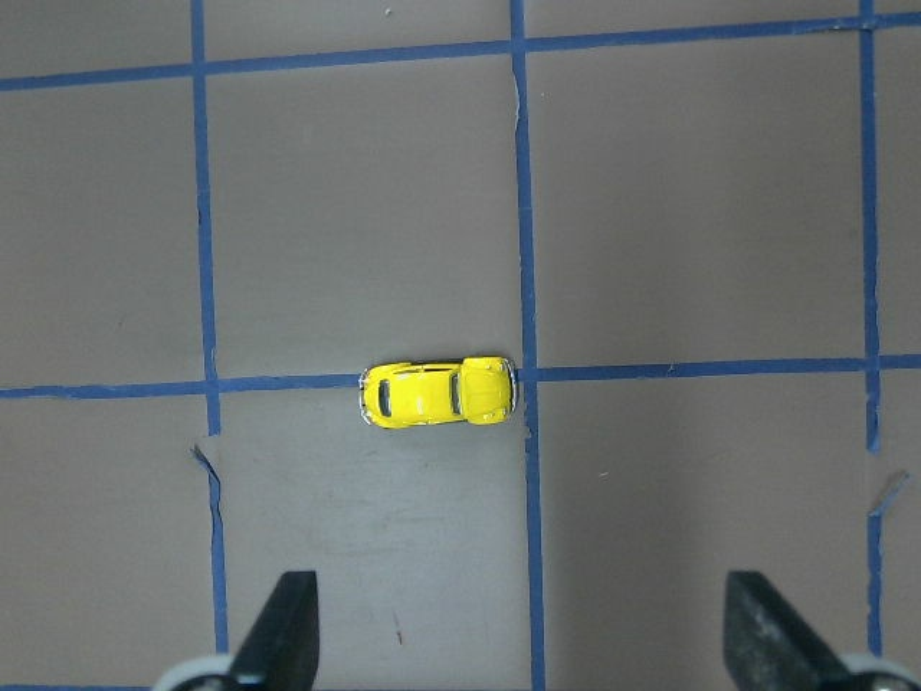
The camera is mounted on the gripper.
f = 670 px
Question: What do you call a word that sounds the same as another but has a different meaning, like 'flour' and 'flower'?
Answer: A homophone

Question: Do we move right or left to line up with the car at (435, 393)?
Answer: left

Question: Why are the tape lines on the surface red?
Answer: They aren't red; they're blue.

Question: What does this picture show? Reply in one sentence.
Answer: A small yellow toy car sits on a grey surface marked with a grid of blue lines, with dark gripper fingers at the bottom edge.

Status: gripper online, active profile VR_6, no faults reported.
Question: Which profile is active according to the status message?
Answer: VR_6

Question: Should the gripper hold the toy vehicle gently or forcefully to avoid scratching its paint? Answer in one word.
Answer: Gently

